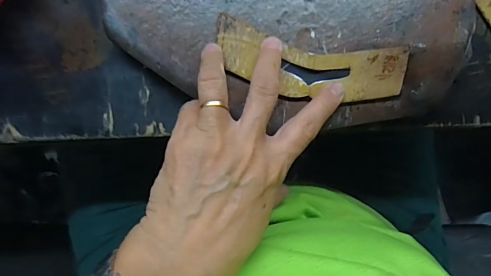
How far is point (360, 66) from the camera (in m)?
0.263
